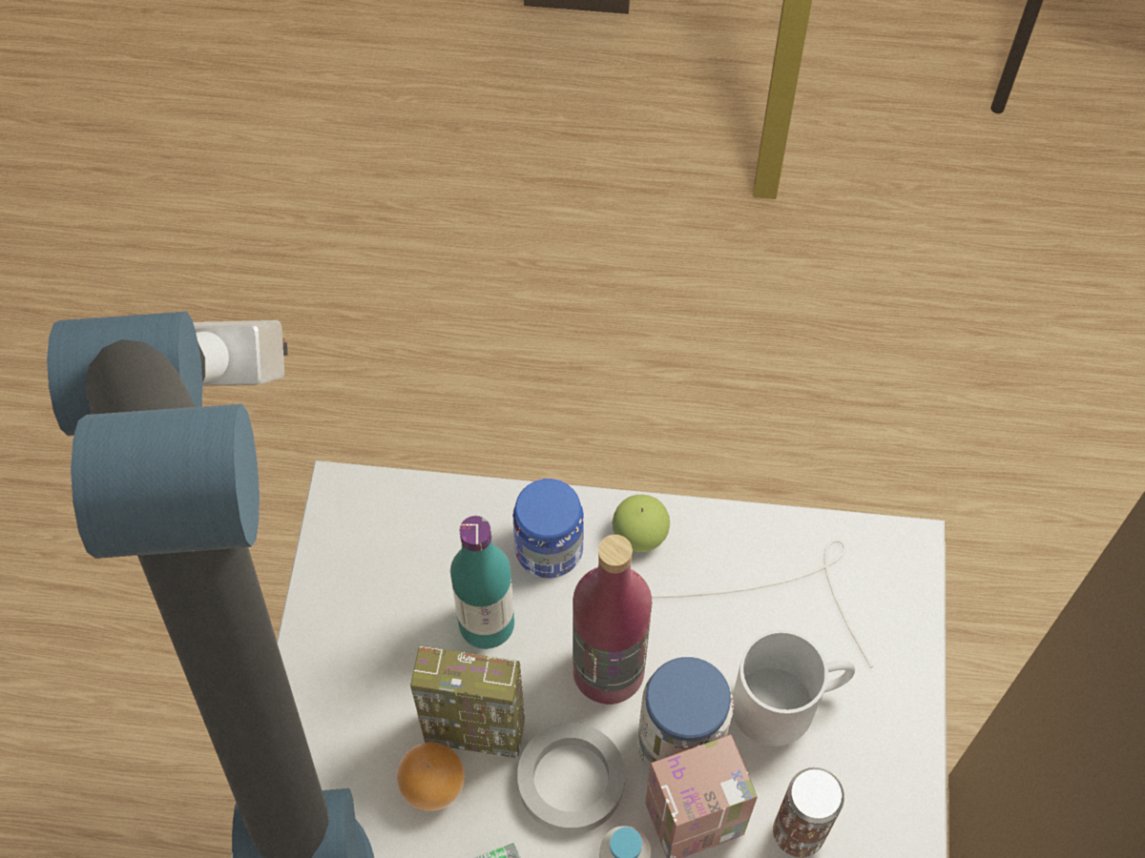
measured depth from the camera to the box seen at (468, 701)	4.9 ft.
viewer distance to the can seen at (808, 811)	4.8 ft.
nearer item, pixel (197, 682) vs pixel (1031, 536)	Pixel (197, 682).
